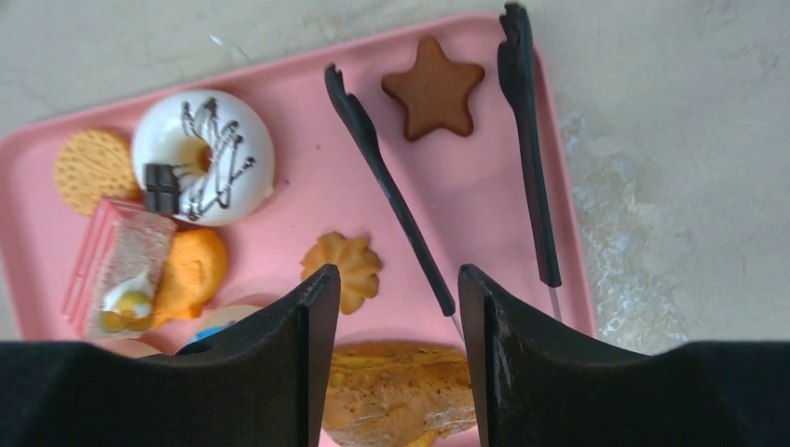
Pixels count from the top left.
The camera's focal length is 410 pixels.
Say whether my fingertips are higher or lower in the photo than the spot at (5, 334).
The fingertips are higher in the photo.

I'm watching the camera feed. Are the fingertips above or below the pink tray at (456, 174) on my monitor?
The fingertips appear below the pink tray at (456, 174) in the image.

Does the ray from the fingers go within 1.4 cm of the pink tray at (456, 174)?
Nope.

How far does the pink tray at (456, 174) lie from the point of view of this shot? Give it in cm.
Close to 20.8 cm.

